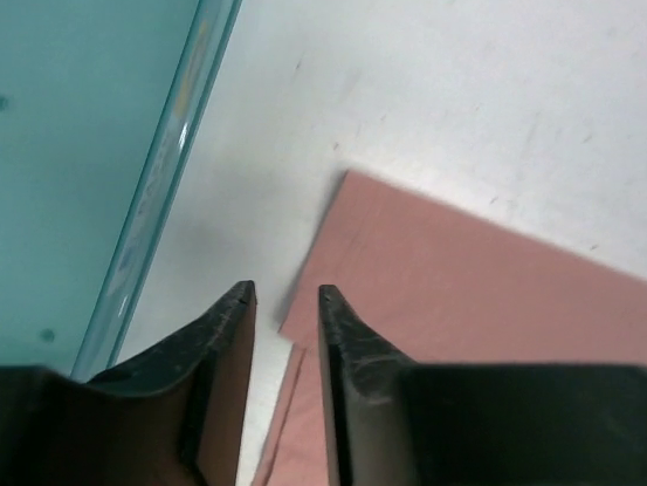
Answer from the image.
pixel (x=322, y=237) distance from lens (cm):
26
depth reading for pixel (x=298, y=425) (cm):
27
nearer item, pixel (x=241, y=298) vs pixel (x=247, y=473):
pixel (x=241, y=298)
lens-to-pixel (x=620, y=53) distance (cm):
26
depth of pixel (x=248, y=34) (cm):
25
pixel (x=376, y=142) distance from lens (cm):
26
pixel (x=247, y=473) → pixel (x=241, y=298) length (cm):
19
